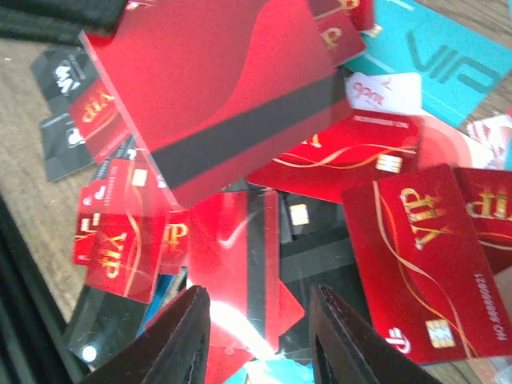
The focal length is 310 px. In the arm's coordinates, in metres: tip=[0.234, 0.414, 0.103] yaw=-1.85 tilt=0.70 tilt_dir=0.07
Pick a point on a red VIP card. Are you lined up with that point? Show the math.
Red VIP card: at (436, 307)
Going straight down, the gripper lands at: (298, 286)
Offset right in the picture ≈ 0.063 m
Offset up in the picture ≈ -0.008 m
Picture right, in the arm's axes = (cos(yaw), sin(yaw)) = (cos(-1.85), sin(-1.85)) = (-0.276, -0.961)
Picture up, in the arm's axes = (-sin(yaw), cos(yaw)) = (0.961, -0.276)
Move = offset right × picture right + offset up × picture up = 0.063 × (-0.276, -0.961) + (-0.008) × (0.961, -0.276) = (-0.025, -0.058) m
New position = tip + move = (0.234, 0.414) + (-0.025, -0.058) = (0.209, 0.356) m
Length of the move = √((-0.025)² + (-0.058)²) = 0.063 m
Lined up (within 0.02 m)? 0.063 ≥ 0.02, so no
